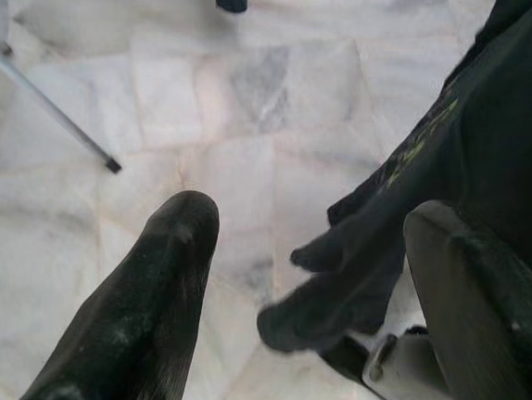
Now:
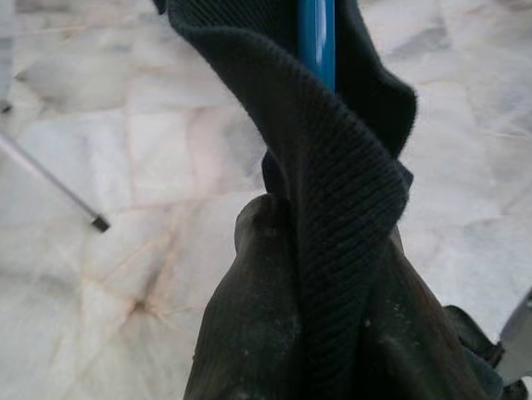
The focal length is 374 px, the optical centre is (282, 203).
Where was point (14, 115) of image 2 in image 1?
[16, 58]
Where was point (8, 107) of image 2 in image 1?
[9, 49]
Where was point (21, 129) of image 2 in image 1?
[25, 72]
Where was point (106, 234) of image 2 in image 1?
[118, 175]
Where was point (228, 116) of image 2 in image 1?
[233, 64]
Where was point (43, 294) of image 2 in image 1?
[62, 230]
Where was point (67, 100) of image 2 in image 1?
[69, 44]
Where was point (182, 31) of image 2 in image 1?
moved
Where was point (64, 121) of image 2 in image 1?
[69, 65]
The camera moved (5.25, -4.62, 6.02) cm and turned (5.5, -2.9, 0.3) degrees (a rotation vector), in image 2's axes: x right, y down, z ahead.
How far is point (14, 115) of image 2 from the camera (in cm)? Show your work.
Match in image 1: (16, 58)
Lens distortion: small
Without the rotation = (16, 58) rotated by (-5.5, 2.9, -0.3) degrees = (50, 103)
Shift in x = 50 − 14 = 36 px
Pixels from centre = 50 − 282 = -232 px
Depth = (focal length × move right − pixels from centre × move ahead) ÷ shift = (374 × 5.25 − (-232) × 6.02) ÷ 36 = (1963.5 − (-1396.64)) ÷ 36 = 3360.14 ÷ 36 = 93.3 cm
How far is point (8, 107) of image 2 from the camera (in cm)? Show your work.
Match in image 1: (9, 49)
Lens distortion: small
Without the rotation = (9, 49) rotated by (-5.5, 2.9, -0.3) degrees = (45, 95)
Shift in x = 45 − 8 = 37 px
Pixels from centre = 45 − 282 = -237 px
Depth = (focal length × move right − pixels from centre × move ahead) ÷ shift = (374 × 5.25 − (-237) × 6.02) ÷ 37 = (1963.5 − (-1426.74)) ÷ 37 = 3390.24 ÷ 37 = 91.6 cm
